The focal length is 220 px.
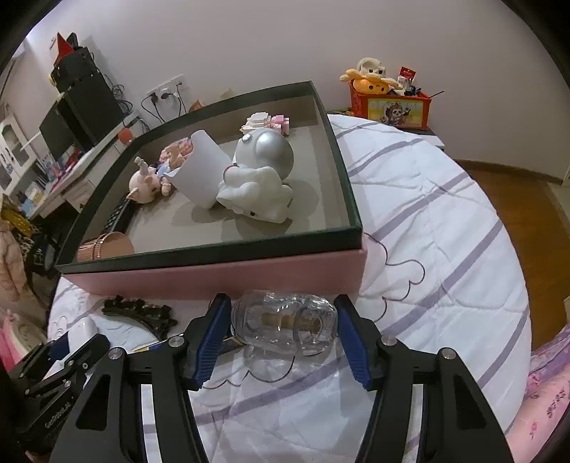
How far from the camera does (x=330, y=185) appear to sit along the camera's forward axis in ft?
0.573

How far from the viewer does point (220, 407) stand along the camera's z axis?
0.101m

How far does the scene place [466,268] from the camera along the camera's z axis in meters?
0.109

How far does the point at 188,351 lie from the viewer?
72mm

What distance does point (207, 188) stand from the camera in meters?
0.166

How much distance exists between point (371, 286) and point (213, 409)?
0.403 ft

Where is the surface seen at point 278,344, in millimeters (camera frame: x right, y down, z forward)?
(-1, 52, 105)

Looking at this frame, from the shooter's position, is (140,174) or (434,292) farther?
(140,174)

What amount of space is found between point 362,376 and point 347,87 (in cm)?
112.9

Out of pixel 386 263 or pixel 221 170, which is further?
pixel 221 170

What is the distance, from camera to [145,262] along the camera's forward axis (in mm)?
106

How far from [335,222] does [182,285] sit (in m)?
0.110

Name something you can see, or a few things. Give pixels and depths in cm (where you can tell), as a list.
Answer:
- orange toy bin (390, 103): 65.4 cm
- pink box (214, 274): 10.8 cm
- clear little bottle (285, 326)

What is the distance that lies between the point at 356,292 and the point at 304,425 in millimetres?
83

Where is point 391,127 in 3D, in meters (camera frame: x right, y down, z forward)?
(0.136, -0.143, 0.216)

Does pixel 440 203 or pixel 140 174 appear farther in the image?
pixel 140 174

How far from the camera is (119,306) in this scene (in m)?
0.149

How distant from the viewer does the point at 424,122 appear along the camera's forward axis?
2.238 ft
